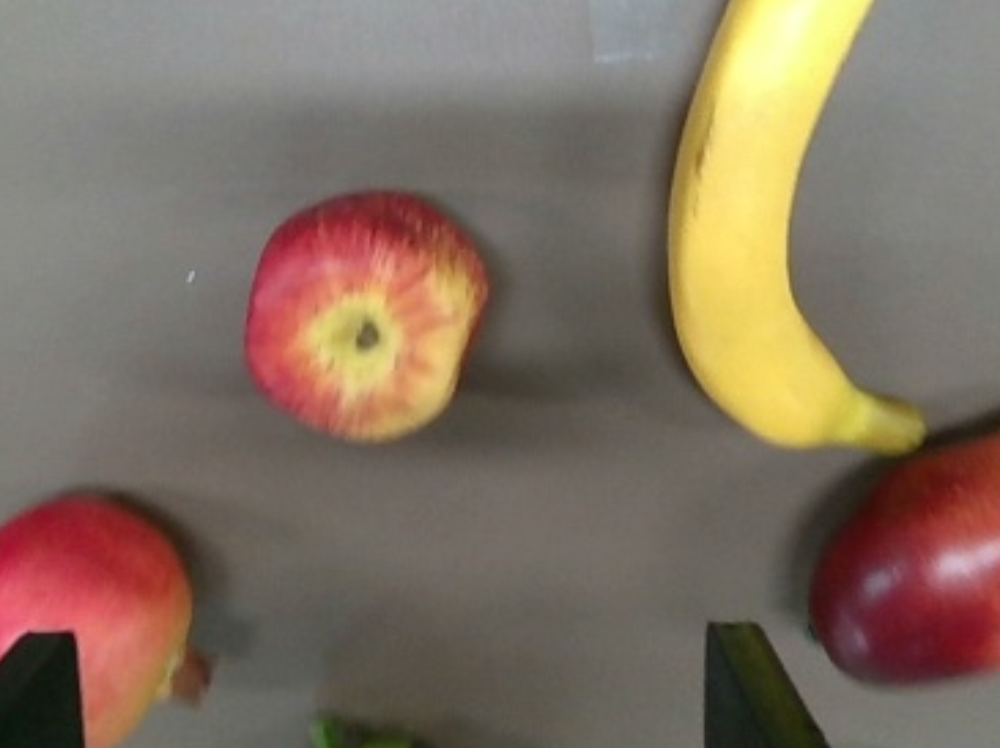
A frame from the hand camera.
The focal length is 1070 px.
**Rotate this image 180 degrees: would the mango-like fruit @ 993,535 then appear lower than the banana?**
No

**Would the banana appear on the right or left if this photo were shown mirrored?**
Left

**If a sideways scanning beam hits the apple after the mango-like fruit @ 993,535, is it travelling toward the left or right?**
Left

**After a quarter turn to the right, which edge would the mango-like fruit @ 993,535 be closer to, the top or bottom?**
Bottom

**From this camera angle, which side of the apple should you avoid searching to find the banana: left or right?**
Left

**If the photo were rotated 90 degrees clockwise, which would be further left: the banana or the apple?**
The apple

